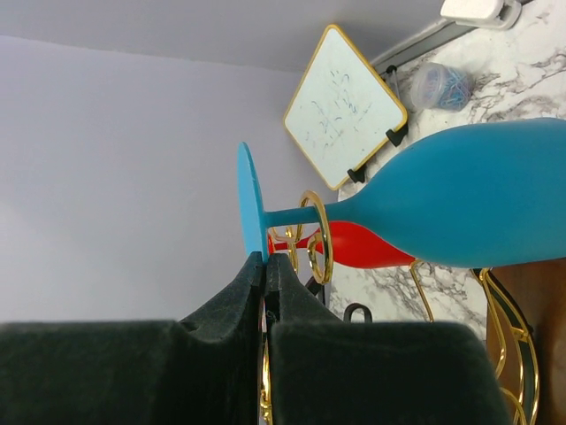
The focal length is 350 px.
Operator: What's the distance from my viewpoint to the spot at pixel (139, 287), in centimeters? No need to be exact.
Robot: Around 79 cm.
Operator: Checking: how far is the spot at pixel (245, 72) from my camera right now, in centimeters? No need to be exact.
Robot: 80 cm or so.
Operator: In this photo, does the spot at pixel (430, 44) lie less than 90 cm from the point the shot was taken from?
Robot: yes
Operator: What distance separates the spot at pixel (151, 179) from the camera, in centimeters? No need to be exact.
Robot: I'd estimate 77 cm.
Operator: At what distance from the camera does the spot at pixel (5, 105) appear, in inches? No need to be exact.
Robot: The spot at pixel (5, 105) sits about 27 in away.
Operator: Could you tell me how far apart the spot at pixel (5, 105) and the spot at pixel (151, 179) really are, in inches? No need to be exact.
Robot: Close to 12 in.
